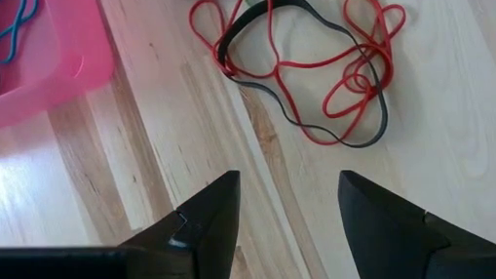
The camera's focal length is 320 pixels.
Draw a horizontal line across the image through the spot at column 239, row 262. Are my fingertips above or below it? above
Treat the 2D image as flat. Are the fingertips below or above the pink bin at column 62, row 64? below
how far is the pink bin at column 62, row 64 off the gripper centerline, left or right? left by 5.8 inches
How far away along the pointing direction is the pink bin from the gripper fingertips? about 4.5 inches
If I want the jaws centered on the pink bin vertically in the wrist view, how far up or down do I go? up by 1.0 inches
